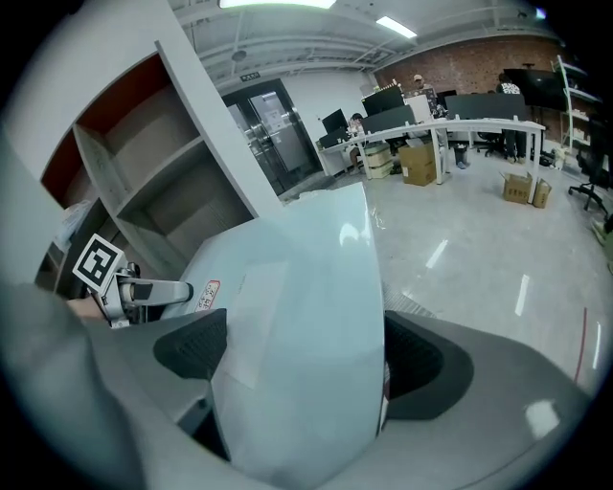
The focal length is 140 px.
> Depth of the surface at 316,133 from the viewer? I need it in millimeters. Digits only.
2670
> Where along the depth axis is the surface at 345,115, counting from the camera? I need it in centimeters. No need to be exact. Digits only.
274
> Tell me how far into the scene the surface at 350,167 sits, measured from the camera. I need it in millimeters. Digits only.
3227
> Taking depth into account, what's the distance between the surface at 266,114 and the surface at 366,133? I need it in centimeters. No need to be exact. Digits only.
199
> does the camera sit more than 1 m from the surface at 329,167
Yes
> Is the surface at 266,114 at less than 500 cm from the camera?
Yes
